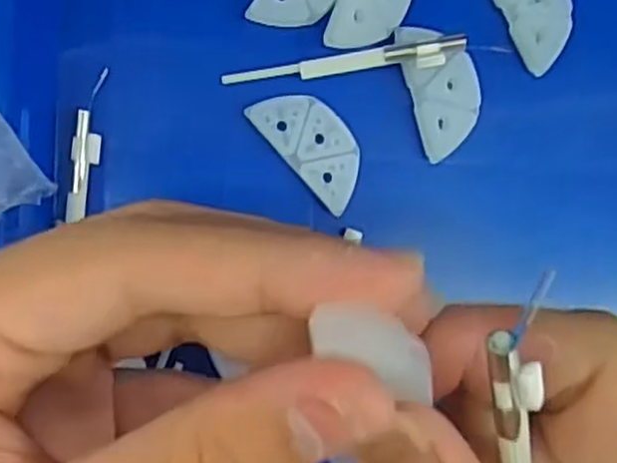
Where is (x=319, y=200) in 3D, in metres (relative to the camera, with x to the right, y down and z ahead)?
(0.003, -0.009, 0.227)

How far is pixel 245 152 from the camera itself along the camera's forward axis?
22.8 cm

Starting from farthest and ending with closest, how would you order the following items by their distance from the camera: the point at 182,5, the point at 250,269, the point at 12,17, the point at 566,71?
the point at 566,71 → the point at 182,5 → the point at 12,17 → the point at 250,269

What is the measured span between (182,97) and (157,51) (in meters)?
0.015

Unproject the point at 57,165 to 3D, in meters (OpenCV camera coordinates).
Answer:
(-0.070, -0.019, 0.214)

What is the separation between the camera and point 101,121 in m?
0.218

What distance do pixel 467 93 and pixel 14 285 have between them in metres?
0.154

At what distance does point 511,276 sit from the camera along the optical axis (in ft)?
0.807

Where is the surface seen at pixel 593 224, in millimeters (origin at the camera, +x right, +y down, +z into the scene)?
(91, -2, 252)

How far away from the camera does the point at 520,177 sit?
245 millimetres

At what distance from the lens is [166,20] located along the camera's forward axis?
0.219 m

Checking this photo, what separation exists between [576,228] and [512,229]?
0.87 inches

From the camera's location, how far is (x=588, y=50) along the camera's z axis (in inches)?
9.61

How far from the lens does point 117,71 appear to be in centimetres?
21.8

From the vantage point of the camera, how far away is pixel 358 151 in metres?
0.229

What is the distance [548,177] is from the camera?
0.811ft

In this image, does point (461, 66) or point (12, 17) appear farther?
point (461, 66)

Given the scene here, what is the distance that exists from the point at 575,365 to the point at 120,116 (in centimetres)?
14.2

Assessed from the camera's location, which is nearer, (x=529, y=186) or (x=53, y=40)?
(x=53, y=40)

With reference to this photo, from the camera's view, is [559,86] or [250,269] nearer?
[250,269]

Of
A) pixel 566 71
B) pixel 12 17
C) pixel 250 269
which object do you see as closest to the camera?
pixel 250 269

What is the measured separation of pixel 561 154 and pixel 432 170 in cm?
4.4
